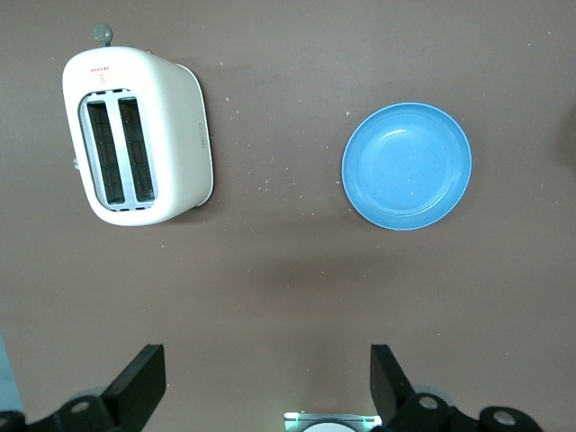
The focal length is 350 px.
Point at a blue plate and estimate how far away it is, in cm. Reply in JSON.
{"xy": [407, 166], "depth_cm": 55.9}
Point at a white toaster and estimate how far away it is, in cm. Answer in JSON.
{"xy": [135, 135], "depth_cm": 44.7}
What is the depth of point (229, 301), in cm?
65.6
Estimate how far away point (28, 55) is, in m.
0.580
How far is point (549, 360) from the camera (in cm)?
62.2
